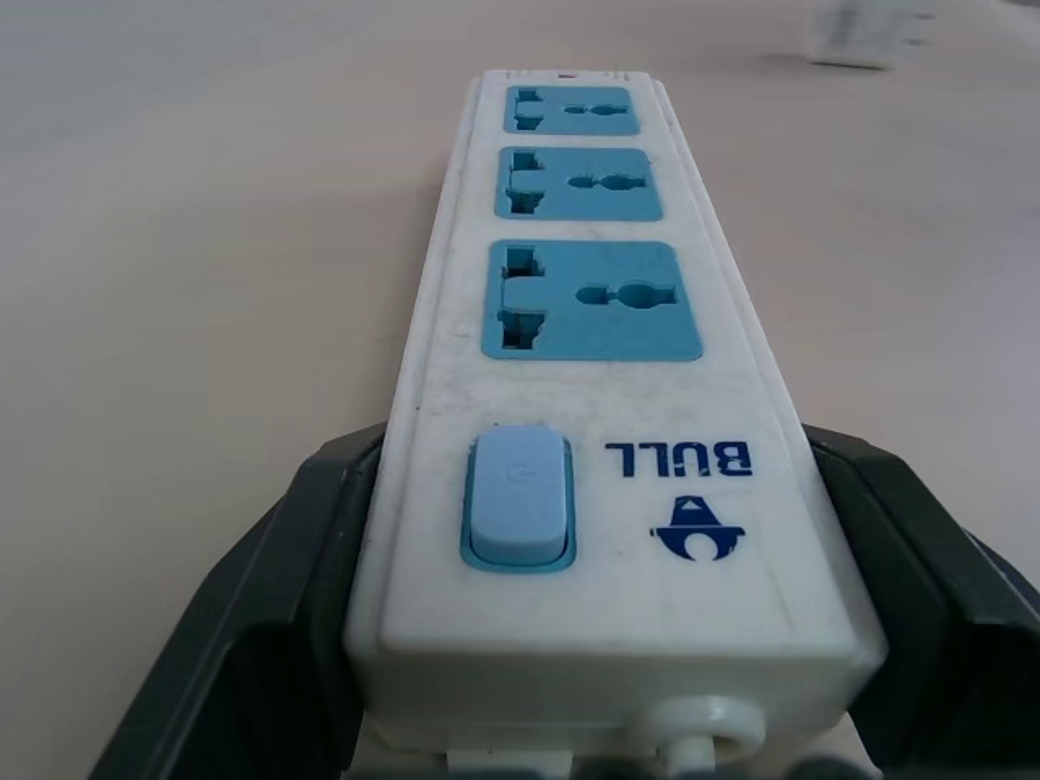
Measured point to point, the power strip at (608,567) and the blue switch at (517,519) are 1 cm apart.
